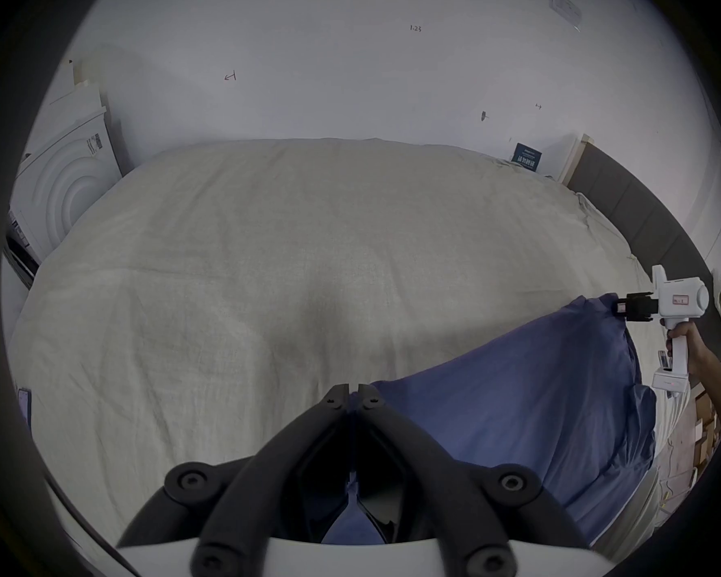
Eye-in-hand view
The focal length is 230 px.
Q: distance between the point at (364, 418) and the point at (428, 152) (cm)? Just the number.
80.5
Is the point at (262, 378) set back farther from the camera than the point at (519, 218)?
no
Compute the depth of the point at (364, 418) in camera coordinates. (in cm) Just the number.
8.0
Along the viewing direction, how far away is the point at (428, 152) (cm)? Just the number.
66.6
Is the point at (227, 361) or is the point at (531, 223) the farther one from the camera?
point at (531, 223)
